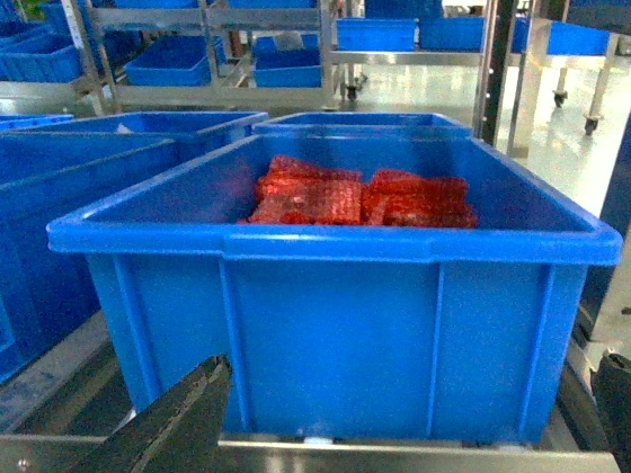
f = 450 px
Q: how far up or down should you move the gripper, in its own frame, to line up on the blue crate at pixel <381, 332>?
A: It's 11.3 centimetres down.
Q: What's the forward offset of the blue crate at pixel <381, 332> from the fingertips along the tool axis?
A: Something like 15.3 centimetres.
